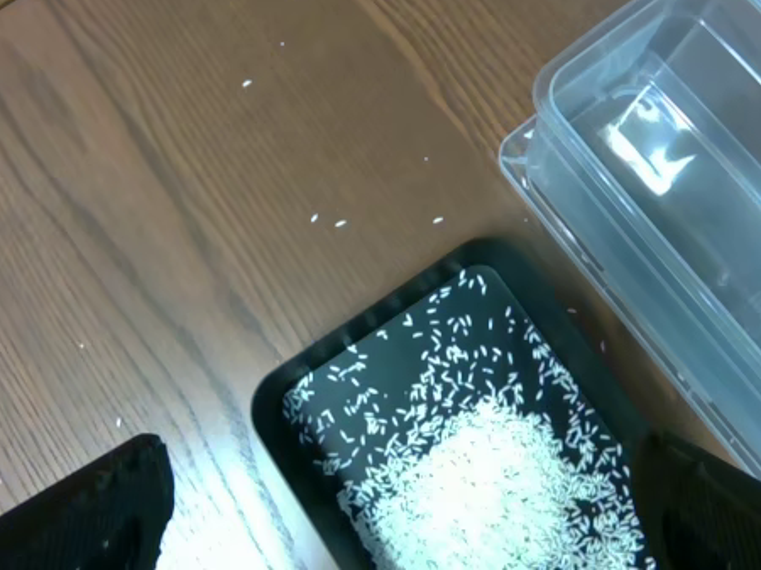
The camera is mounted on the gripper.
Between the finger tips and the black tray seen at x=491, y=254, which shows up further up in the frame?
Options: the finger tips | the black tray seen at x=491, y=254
the black tray seen at x=491, y=254
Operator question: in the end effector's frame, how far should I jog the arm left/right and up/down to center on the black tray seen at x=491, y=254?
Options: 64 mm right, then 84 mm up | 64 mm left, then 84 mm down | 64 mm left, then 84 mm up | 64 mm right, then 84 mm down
64 mm right, then 84 mm down
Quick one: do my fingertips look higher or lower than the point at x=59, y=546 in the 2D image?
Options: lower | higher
higher
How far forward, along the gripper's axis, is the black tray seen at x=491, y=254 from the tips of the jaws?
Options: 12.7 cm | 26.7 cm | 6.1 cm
26.7 cm
